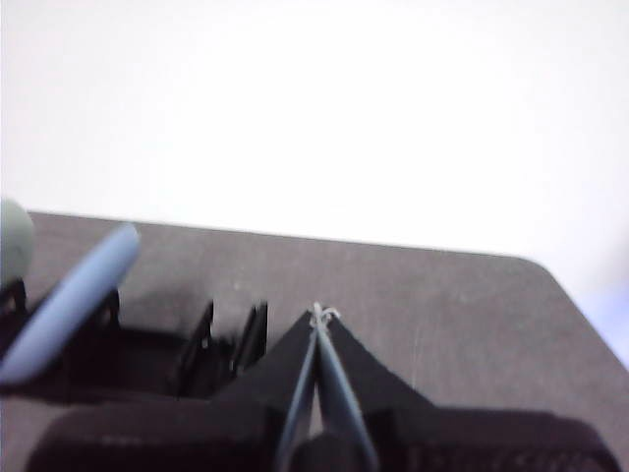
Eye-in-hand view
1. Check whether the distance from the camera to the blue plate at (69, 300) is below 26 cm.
no
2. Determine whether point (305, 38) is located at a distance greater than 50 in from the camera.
no
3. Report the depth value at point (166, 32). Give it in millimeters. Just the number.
696
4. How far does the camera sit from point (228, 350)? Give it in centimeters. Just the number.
53.4
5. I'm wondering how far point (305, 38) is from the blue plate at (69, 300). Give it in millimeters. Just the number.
507
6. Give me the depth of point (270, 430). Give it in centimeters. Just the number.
6.3
